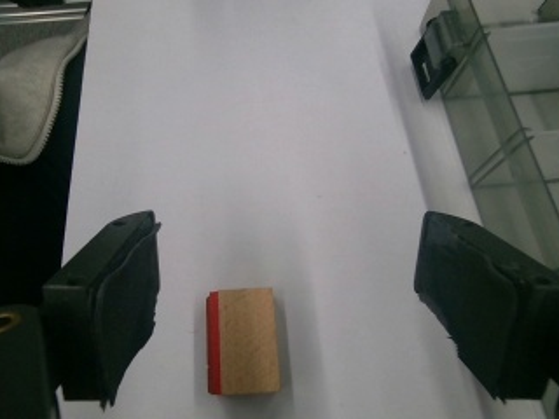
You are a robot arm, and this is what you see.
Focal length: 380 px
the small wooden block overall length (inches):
1.4
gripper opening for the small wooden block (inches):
1.0
